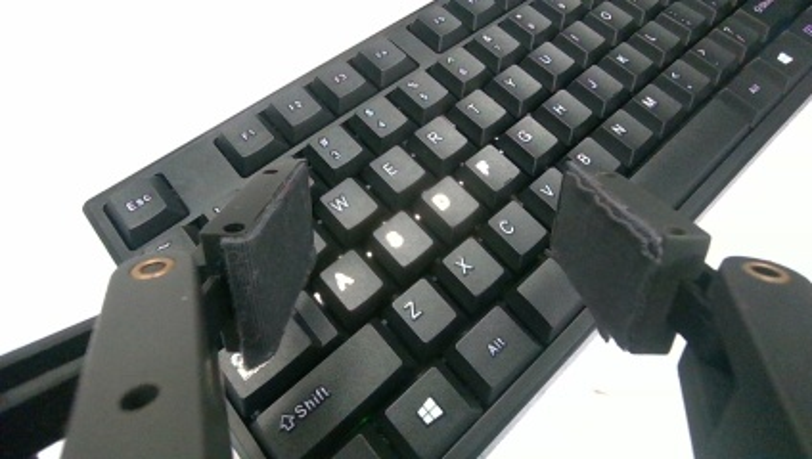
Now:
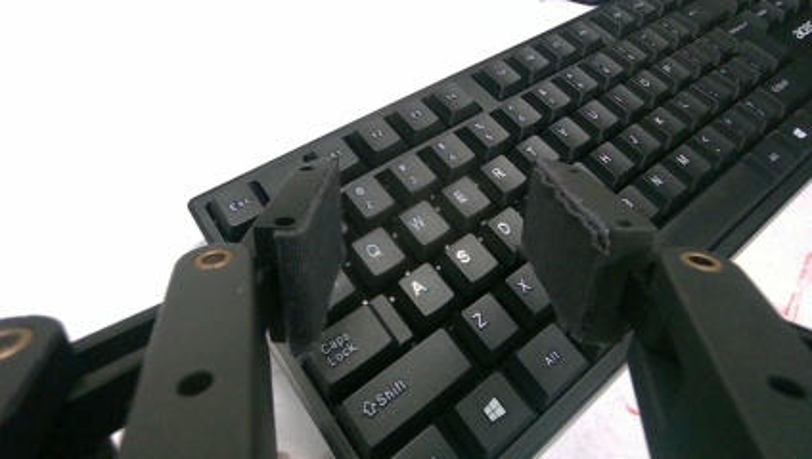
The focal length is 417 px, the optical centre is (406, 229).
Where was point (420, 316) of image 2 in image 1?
[345, 312]
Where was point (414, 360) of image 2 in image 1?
[338, 363]
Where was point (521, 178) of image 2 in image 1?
[462, 142]
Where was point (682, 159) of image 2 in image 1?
[649, 102]
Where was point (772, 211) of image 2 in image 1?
[752, 151]
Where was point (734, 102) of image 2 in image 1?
[710, 28]
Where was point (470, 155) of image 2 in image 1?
[402, 120]
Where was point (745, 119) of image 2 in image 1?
[723, 47]
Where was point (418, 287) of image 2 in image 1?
[342, 279]
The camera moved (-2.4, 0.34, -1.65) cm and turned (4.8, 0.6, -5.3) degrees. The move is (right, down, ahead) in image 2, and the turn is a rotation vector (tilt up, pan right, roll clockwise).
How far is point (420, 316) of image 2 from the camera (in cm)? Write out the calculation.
In image 1: (345, 312)
Lens distortion: small
Corrected for the turn = (345, 312) rotated by (-4.8, -0.6, 5.3) degrees = (330, 343)
Shift in x = 330 - 420 = -90 px
Pixels from centre = 330 - 406 = -76 px
Depth = (focal length × move right - pixels from centre × move ahead) / shift = (417 × (-2.4) - (-76) × (-1.65)) / (-90) = (-1000.8 - 125.4) / (-90) = -1126.2 / (-90) = 12.5 cm
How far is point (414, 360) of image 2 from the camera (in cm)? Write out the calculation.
In image 1: (338, 363)
Lens distortion: small
Corrected for the turn = (338, 363) rotated by (-4.8, -0.6, 5.3) degrees = (317, 396)
Shift in x = 317 - 414 = -97 px
Pixels from centre = 317 - 406 = -89 px
Depth = (focal length × move right - pixels from centre × move ahead) / shift = (417 × (-2.4) - (-89) × (-1.65)) / (-97) = (-1000.8 - 146.85) / (-97) = -1147.65 / (-97) = 11.8 cm
